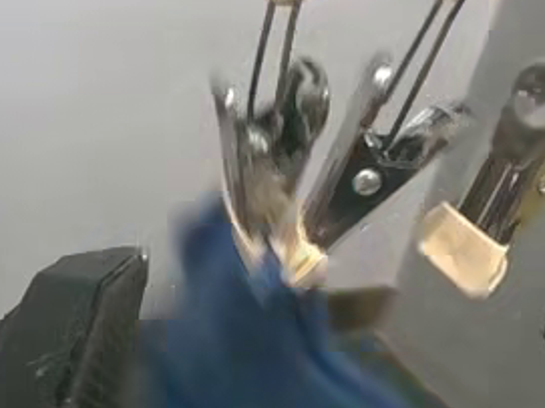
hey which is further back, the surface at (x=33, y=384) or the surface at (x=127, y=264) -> The surface at (x=127, y=264)
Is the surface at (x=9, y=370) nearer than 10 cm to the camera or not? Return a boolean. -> True
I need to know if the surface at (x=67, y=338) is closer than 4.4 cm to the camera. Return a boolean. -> False
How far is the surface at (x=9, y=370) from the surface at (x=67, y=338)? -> About 0.6 cm
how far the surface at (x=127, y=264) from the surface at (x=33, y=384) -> About 2.5 cm
